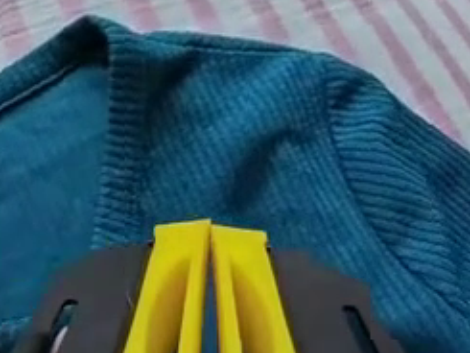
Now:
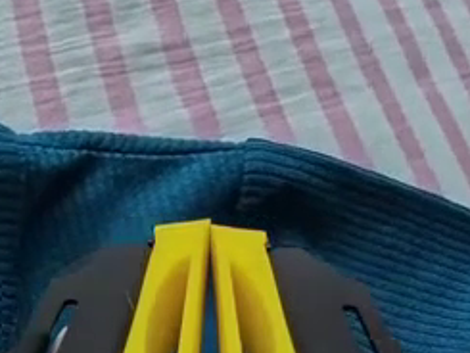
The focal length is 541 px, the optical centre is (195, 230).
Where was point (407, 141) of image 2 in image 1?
[431, 37]
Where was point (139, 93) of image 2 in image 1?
[216, 5]
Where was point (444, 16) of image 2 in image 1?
out of view
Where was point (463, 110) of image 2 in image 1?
[467, 15]
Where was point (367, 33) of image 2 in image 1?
out of view
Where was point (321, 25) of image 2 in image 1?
out of view
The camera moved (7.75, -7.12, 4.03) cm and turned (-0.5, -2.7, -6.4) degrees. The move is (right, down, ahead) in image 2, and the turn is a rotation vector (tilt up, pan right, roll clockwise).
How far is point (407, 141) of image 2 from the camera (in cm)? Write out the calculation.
In image 1: (431, 37)
Lens distortion: too large to triangulate
Depth by eye ≈ 32.3 cm
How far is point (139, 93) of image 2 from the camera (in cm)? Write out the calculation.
In image 1: (216, 5)
Lens distortion: too large to triangulate
Depth by eye ≈ 29.4 cm
